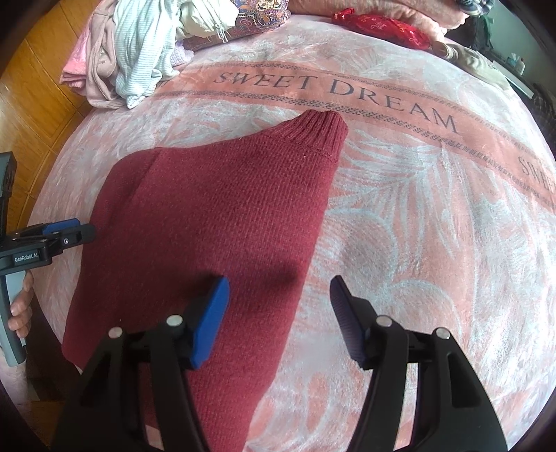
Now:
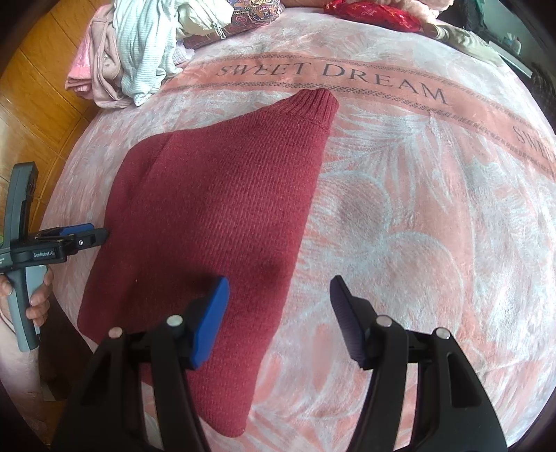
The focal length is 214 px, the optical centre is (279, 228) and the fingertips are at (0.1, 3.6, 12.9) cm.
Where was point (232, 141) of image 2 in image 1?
[227, 171]
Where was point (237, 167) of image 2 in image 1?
[232, 209]
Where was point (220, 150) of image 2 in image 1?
[213, 182]
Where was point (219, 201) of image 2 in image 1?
[211, 245]
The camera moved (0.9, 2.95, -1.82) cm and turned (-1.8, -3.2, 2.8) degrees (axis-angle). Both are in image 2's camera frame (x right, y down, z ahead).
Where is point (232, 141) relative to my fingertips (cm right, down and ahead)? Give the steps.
Match in image 1: (227, 171)
Lens distortion: too large to triangulate
Depth by eye ≈ 18.1 cm
Right of the camera ≈ -4.3 cm
Down from the camera ≈ -7.9 cm
From the fingertips = (right, down, depth) - fingertips = (-4.3, -7.9, 18.1) - (0.1, 3.6, 12.9) = (-4.4, -11.5, 5.2) cm
Between the fingers? no
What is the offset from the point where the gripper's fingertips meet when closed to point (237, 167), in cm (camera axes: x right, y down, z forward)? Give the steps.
Match in image 1: (232, 209)
Lens distortion: too large to triangulate
Depth by eye ≈ 16.5 cm
Right of the camera ≈ -3.4 cm
Down from the camera ≈ -4.9 cm
From the fingertips = (right, down, depth) - fingertips = (-3.4, -4.9, 16.5) - (0.1, 3.6, 12.9) = (-3.5, -8.5, 3.6) cm
Between the fingers? no
